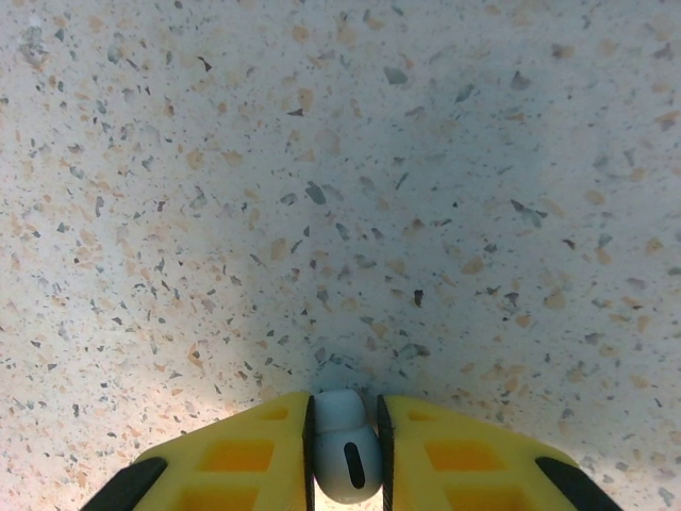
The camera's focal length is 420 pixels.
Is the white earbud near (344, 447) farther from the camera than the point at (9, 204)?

no

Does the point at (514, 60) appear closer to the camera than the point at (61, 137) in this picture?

yes

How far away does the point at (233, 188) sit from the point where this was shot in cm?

8.8 cm

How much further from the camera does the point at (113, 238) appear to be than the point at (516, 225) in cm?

2.4 cm

